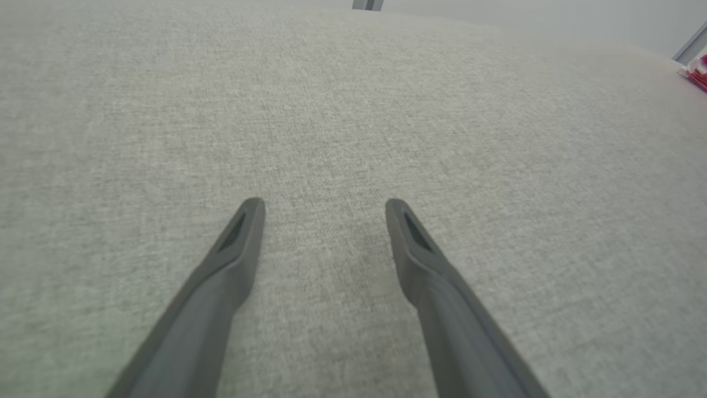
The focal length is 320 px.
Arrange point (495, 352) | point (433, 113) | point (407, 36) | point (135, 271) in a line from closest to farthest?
point (495, 352) < point (135, 271) < point (433, 113) < point (407, 36)

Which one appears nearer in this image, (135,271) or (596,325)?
(135,271)

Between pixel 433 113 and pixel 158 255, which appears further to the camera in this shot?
pixel 433 113

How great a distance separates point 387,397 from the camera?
0.275 feet

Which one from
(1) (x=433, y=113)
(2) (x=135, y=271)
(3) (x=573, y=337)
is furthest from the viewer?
(1) (x=433, y=113)

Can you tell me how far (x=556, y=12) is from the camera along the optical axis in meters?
0.72

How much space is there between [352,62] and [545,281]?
14.6cm

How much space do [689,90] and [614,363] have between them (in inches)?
14.26

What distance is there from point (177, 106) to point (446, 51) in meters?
0.18

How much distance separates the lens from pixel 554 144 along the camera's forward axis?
0.17 metres

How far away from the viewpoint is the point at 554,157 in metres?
0.17

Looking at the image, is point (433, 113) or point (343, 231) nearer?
point (343, 231)

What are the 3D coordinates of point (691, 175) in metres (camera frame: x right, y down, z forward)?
(0.204, -0.014, 0.193)

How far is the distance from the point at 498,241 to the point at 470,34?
210 millimetres

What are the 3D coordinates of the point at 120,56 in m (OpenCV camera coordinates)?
(-0.116, -0.071, 0.147)

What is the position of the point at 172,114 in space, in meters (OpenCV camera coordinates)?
(-0.075, -0.035, 0.127)

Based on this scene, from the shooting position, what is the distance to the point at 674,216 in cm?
16.2

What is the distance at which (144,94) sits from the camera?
0.433ft

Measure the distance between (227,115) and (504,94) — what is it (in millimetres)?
165

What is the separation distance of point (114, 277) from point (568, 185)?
0.601ft

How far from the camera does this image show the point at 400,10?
0.61 m

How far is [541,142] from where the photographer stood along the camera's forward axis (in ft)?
0.57

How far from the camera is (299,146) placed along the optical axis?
130 millimetres
